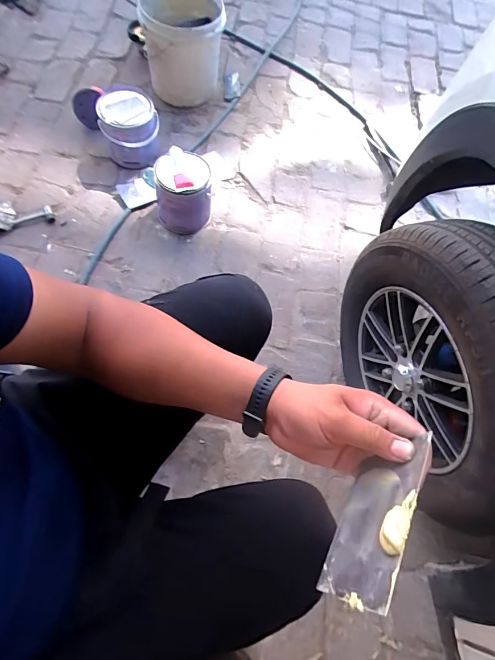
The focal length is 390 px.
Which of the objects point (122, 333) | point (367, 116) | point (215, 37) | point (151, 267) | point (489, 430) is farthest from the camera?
point (367, 116)

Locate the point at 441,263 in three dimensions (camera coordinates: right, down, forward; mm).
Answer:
(289, -99, 586)

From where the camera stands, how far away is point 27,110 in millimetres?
1316

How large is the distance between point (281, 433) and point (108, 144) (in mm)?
1191

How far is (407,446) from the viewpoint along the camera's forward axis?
12.94 inches

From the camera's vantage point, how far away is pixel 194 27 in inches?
43.87

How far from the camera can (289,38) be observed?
157.8 centimetres

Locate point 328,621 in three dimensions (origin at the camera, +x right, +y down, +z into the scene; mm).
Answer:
(169, 608, 820)

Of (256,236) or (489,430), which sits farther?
(256,236)

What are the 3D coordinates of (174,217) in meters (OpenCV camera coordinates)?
(-0.204, -0.316, 1.104)

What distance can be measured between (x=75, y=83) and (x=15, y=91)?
0.219 metres

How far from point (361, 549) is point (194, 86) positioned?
1.402 m

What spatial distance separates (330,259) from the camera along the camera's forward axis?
1.191 metres

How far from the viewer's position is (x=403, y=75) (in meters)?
1.544

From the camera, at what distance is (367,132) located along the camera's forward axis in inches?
55.61

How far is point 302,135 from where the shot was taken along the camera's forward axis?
1367mm

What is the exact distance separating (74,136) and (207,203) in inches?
22.78

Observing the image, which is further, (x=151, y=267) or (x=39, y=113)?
(x=39, y=113)

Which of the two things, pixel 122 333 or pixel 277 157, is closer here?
pixel 122 333

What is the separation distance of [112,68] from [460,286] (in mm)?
1431

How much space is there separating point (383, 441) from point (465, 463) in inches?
14.72

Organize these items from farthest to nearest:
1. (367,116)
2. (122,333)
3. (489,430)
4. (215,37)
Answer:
(367,116) > (215,37) > (489,430) > (122,333)

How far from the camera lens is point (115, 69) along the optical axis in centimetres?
139.2
